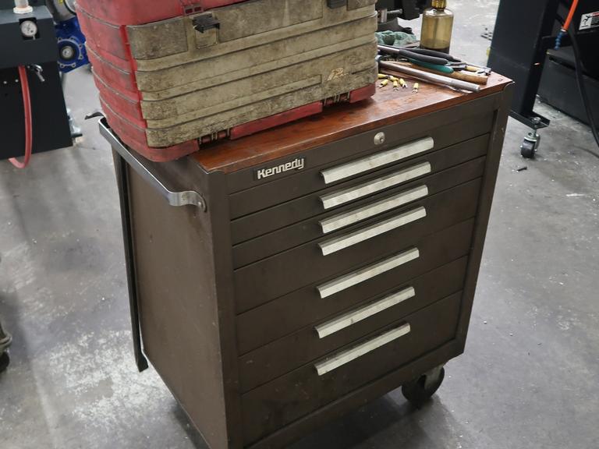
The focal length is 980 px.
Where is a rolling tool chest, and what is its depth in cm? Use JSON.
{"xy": [313, 259], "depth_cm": 195.6}
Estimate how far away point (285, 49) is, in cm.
178.7
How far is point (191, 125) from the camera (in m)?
1.74
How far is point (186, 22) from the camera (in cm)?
166.3
